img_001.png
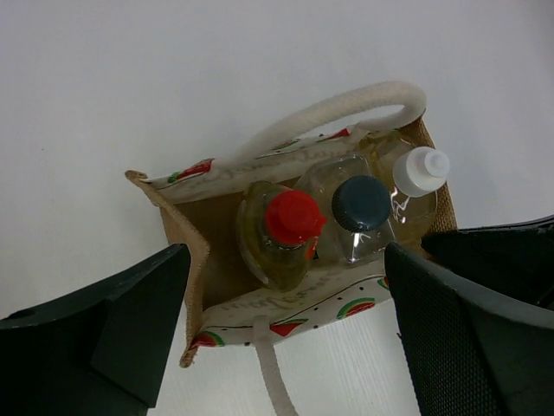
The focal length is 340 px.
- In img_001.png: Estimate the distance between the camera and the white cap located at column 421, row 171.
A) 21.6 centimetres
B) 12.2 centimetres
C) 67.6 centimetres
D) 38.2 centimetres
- A) 21.6 centimetres
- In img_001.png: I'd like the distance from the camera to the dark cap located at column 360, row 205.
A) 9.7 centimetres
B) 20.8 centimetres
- B) 20.8 centimetres
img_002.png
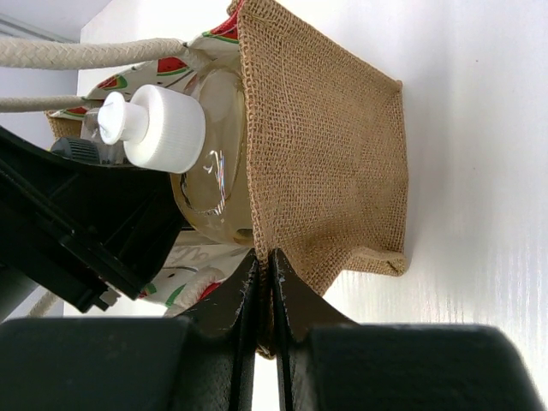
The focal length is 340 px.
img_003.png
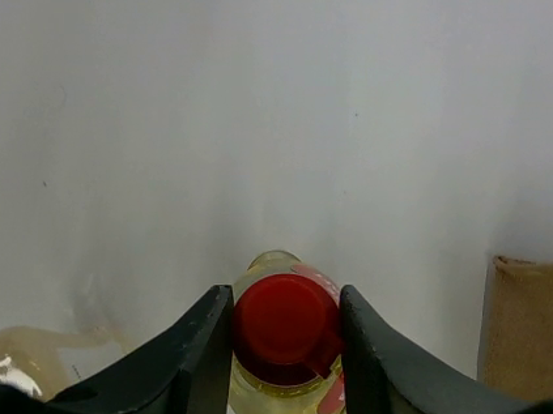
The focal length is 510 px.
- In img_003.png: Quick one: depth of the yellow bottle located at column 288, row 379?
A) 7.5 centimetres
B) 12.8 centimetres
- B) 12.8 centimetres
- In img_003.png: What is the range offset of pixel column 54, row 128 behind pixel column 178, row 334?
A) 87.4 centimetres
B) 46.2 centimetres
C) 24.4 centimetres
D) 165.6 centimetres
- C) 24.4 centimetres
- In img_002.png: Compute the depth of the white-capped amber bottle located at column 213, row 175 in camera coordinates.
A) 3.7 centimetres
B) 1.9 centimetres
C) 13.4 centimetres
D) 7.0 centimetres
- C) 13.4 centimetres
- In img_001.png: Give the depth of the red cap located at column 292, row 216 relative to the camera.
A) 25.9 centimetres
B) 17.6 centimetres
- B) 17.6 centimetres
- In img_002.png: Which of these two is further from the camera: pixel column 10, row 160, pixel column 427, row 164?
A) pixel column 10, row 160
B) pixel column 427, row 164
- B) pixel column 427, row 164
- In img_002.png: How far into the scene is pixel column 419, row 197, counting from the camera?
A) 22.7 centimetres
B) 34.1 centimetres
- A) 22.7 centimetres
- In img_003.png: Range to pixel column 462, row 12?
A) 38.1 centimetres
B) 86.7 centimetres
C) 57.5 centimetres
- A) 38.1 centimetres
